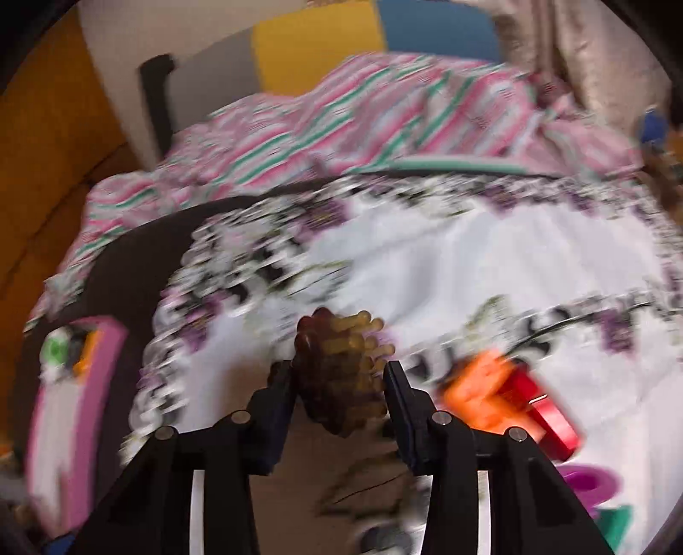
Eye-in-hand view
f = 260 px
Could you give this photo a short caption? A black gripper holds a knobbly brown object above a table with a floral cloth.
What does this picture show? A two-fingered black gripper is holding a bumpy brown object over a white, flower-patterned tablecloth, with a few colourful plastic-looking items to the right, a pink-edged object to the left and striped fabric behind.
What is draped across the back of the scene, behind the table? A striped cloth
What's the depth to pixel (380,433)? Reply in plain English. Looks like 132 mm.
Depth estimate for pixel (547,343), please. Reply in plain English. It's roughly 140 mm from the lens.
dist the point seen at (342,371) to pixel (380,433)? Reply in plain English. They're about 55 mm apart.
i need the depth for the point seen at (342,371)
Reply in plain English. Its depth is about 108 mm.
